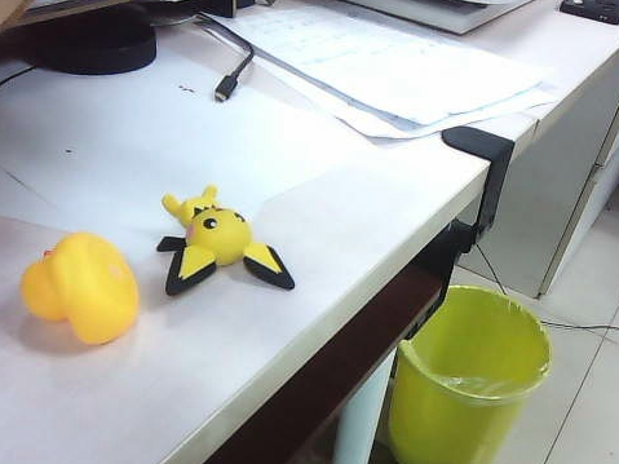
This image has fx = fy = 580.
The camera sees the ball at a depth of 24 cm.
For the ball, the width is 4 cm.
